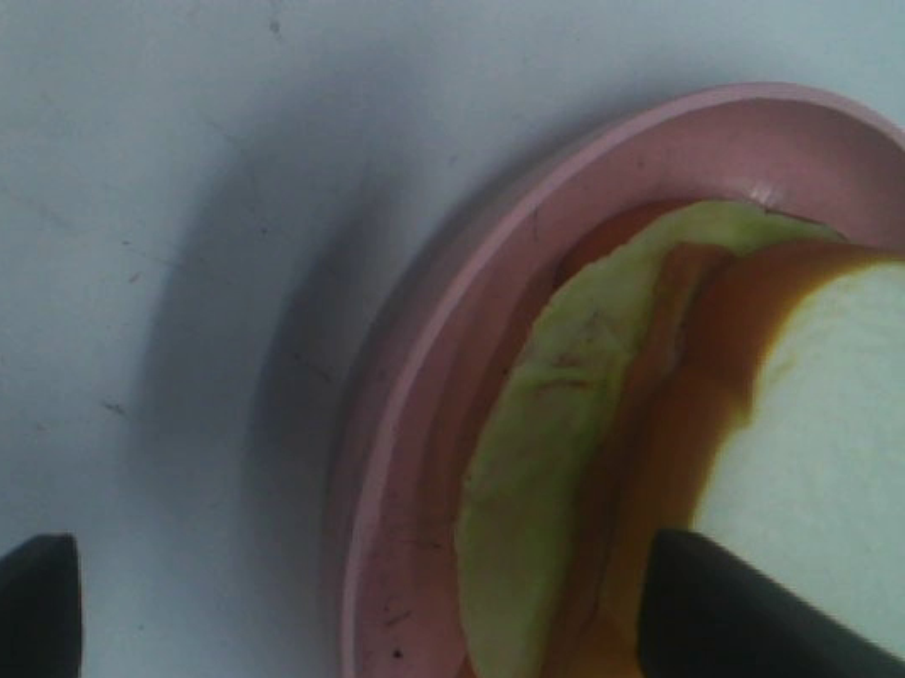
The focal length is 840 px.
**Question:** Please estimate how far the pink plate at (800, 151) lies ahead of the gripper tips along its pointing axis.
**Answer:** About 0.095 m

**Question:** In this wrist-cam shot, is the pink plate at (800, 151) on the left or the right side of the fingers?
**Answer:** Right

